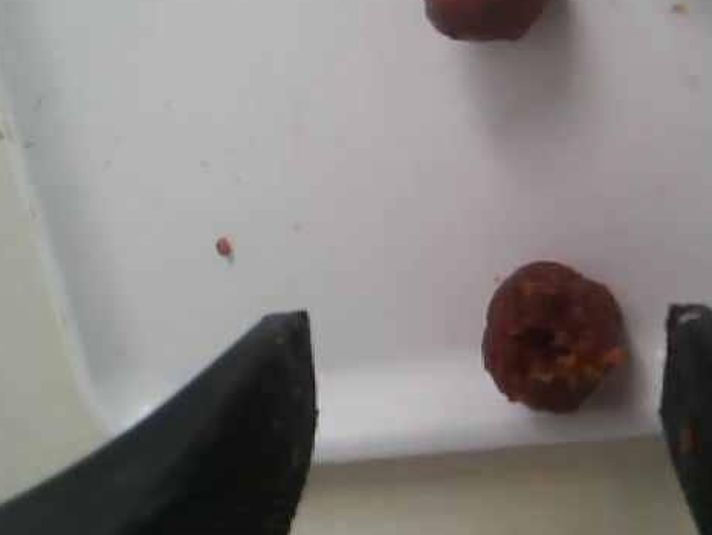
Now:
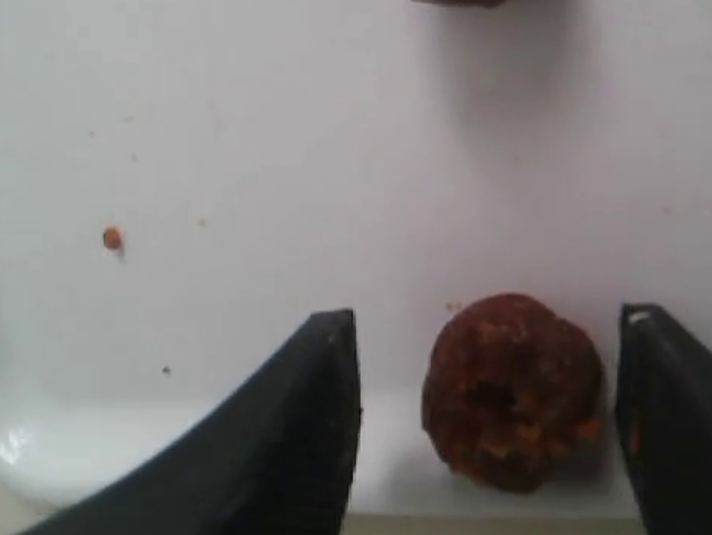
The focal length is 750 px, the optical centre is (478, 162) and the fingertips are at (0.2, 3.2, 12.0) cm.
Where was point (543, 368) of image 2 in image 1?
[574, 311]
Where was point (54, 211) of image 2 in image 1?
[175, 227]
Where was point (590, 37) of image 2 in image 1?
[590, 58]
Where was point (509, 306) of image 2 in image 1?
[544, 268]
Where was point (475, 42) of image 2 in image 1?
[503, 68]
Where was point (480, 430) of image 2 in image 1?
[529, 363]
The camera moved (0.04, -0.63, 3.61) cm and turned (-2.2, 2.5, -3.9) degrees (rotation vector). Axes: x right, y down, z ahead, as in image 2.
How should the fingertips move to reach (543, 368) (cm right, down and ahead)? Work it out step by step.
In image 1: (574, 311)
Lens distortion: small
With the camera's turn undone = (574, 311) rotated by (2.2, -2.5, 3.9) degrees = (531, 286)
Disparity in y = 286 - 368 = -82 px
Pixels from centre = 286 - 162 = 124 px
Depth = (focal length · move down - pixels from centre · move ahead) / disparity = (750 · (-0.63) - 124 · 3.61) / (-82) = (-472.5 - 447.64) / (-82) = -920.14 / (-82) = 11.2 cm
Right of the camera = (x - centre x) · depth / focal length = (543 - 478) · 11.2 / 750 = 1.0 cm
Down from the camera = (y - centre y) · depth / focal length = (368 - 162) · 11.2 / 750 = 3.1 cm
Offset = (right, down, depth) - fingertips = (1.0, 3.1, 11.2) - (0.2, 3.2, 12.0) = (0.8, -0.1, -0.8) cm
Between the fingers? yes
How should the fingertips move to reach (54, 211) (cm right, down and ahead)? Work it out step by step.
In image 1: (175, 227)
Lens distortion: small
With the camera's turn undone = (175, 227) rotated by (2.2, -2.5, 3.9) degrees = (134, 177)
Disparity in x = 134 - 54 = 80 px
Pixels from centre = 134 - 478 = -344 px
Depth = (focal length · move right - pixels from centre · move ahead) / disparity = (750 · 0.04 - (-344) · 3.61) / 80 = (30 - (-1241.84)) / 80 = 1271.84 / 80 = 15.9 cm
Right of the camera = (x - centre x) · depth / focal length = (54 - 478) · 15.9 / 750 = -9.0 cm
Down from the camera = (y - centre y) · depth / focal length = (211 - 162) · 15.9 / 750 = 1.0 cm
Offset = (right, down, depth) - fingertips = (-9.0, 1.0, 15.9) - (0.2, 3.2, 12.0) = (-9.2, -2.2, 3.9) cm
Between the fingers? no
